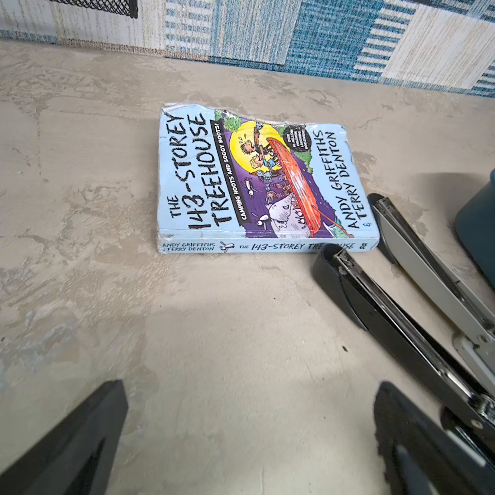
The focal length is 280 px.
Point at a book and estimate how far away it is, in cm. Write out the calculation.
Position in the image: (261, 186)
Endpoints: (159, 178), (359, 178)
Size in the image = 359 - 159 = 200 px
Physical size ≈ 19.4 cm
Depth = focal length * physical size / size in the image = 280 * 19.4 / 200 = 27.2 cm
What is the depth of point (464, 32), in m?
0.52
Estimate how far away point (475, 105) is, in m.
0.56
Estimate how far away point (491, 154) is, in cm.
45.2
